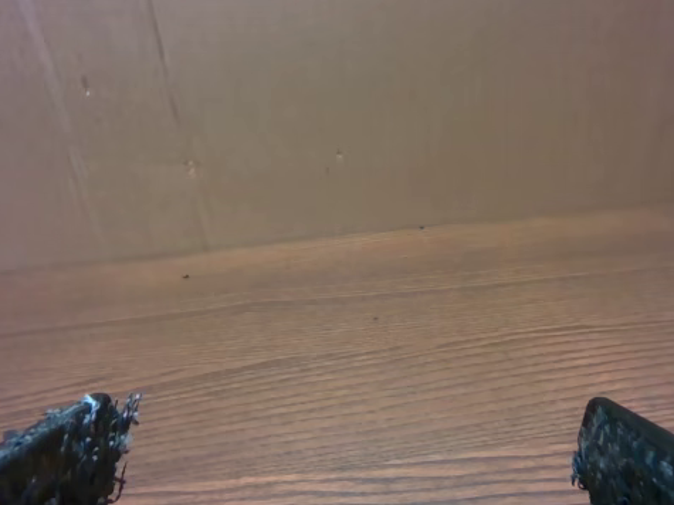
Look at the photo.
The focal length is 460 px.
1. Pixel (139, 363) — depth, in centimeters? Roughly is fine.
About 43 cm.
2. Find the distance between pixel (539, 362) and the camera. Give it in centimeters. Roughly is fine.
Estimated at 36 cm.
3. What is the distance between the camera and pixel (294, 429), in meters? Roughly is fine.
That's 0.34 m.
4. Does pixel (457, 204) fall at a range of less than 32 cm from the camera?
No
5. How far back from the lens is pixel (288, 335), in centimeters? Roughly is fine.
It's roughly 44 cm from the lens.
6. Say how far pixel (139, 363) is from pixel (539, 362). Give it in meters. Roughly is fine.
Around 0.35 m.
